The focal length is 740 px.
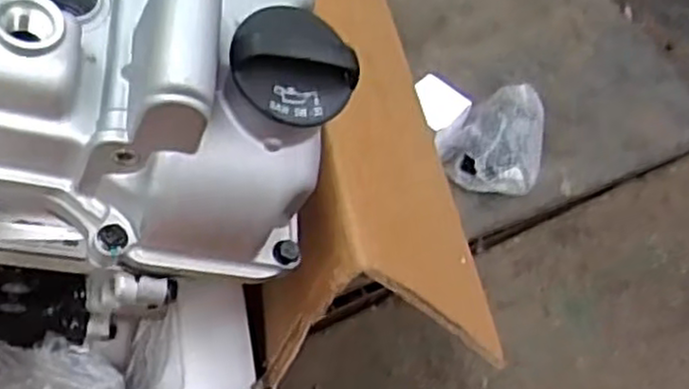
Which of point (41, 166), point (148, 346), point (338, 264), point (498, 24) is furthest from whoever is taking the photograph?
point (498, 24)

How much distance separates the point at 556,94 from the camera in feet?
3.465

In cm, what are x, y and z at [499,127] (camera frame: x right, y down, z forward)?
(18.8, -8.0, 92.0)

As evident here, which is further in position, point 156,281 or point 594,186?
point 594,186

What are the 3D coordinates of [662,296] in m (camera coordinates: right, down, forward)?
(0.390, 0.126, 0.923)

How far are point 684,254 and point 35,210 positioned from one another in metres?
0.828

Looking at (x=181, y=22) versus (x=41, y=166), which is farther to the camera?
(x=41, y=166)

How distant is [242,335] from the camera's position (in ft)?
1.896

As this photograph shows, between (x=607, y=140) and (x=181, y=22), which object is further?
(x=607, y=140)

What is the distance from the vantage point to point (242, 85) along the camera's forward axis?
12.11 inches

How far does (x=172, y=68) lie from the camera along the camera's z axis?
11.16 inches

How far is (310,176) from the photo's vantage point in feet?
1.110

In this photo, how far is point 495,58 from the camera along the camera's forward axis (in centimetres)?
108.5

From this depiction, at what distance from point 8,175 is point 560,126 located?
843 mm

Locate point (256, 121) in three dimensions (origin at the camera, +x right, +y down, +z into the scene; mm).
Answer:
(-38, -31, 323)

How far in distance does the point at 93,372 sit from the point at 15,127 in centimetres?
28.1

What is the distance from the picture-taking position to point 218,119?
1.046ft

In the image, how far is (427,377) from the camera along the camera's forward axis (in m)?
0.824

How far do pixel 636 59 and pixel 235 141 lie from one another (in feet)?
3.085

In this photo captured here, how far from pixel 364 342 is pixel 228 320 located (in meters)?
0.287

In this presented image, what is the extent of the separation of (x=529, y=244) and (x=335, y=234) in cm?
61.3

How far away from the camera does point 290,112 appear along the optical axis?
311 millimetres

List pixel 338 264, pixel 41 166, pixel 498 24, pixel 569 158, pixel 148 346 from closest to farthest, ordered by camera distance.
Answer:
pixel 41 166
pixel 338 264
pixel 148 346
pixel 569 158
pixel 498 24
